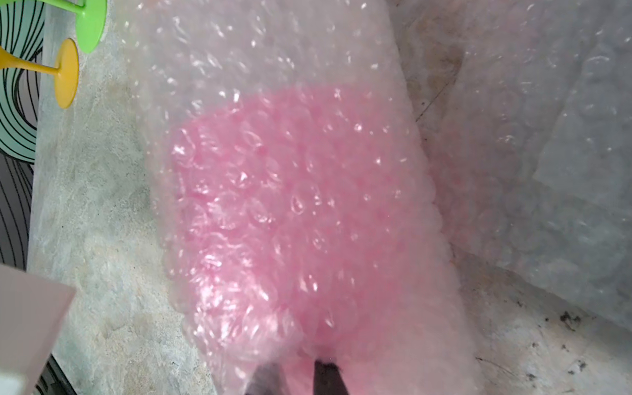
The z-distance from the camera to the bubble wrap tube at (266, 15) is 0.096 m.
The depth of the wrapped pink goblet at (294, 212) is 0.098 m.
From the lens, pixel (622, 337) is about 0.116 m away.
In the real scene, the bubble wrap tube at (266, 15) and pixel (412, 12) are separated by 0.079 m, point to point.
The distance from the camera to pixel (503, 108) is 0.130 m.
